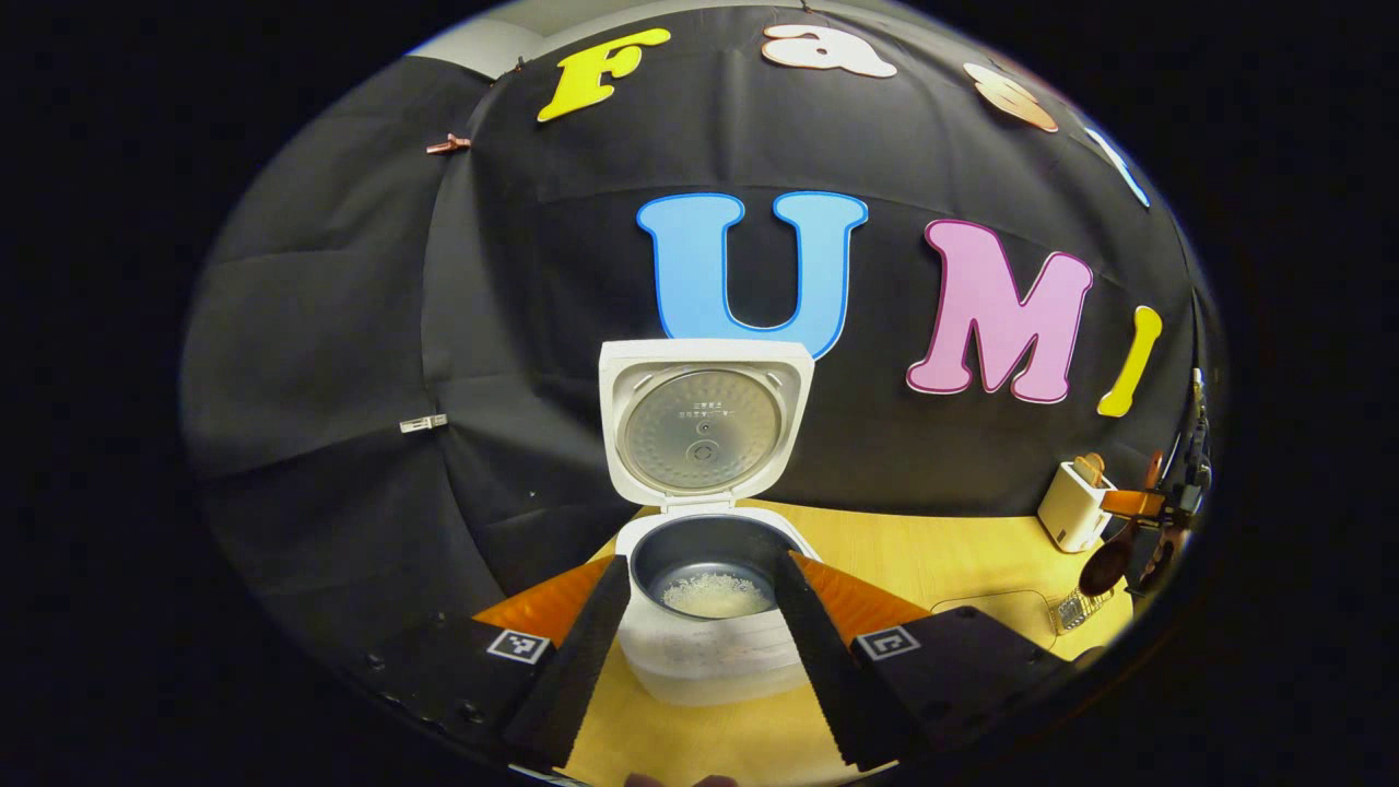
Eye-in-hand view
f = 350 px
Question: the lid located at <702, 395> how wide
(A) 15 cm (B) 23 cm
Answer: B

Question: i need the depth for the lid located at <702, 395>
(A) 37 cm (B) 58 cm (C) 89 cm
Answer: A

